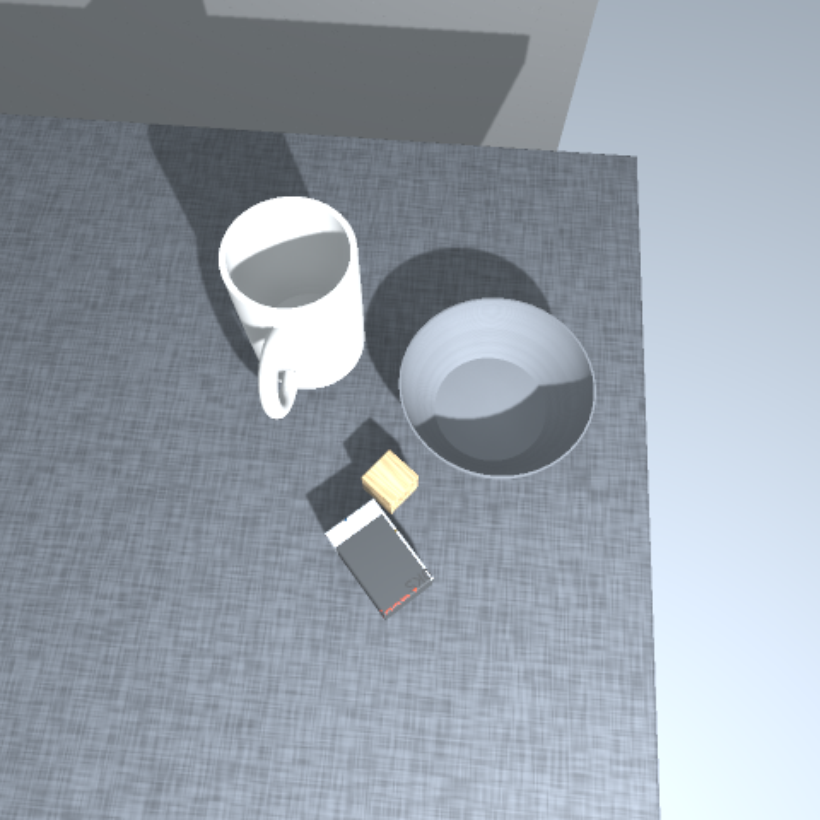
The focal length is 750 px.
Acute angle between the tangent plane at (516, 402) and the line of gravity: 90 degrees
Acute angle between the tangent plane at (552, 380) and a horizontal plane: 53 degrees
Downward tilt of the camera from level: 68 degrees
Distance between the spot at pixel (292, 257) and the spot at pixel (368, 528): 17 cm
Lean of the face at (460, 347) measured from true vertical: 37 degrees
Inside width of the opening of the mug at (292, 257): 7 cm
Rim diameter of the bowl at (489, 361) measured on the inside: 11 cm
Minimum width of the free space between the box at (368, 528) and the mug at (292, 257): 7 cm
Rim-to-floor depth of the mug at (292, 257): 9 cm
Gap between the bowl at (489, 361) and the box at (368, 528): 4 cm
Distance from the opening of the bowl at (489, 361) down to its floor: 4 cm
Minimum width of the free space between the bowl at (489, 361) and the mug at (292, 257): 3 cm
